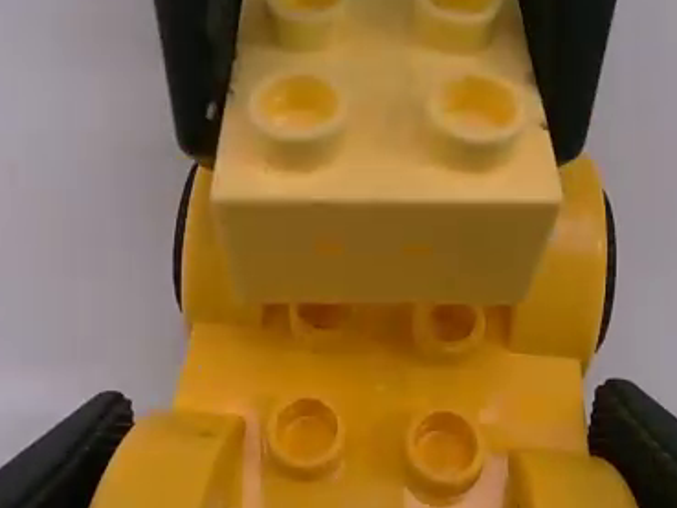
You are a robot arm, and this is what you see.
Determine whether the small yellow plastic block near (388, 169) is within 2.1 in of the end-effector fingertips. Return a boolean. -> True
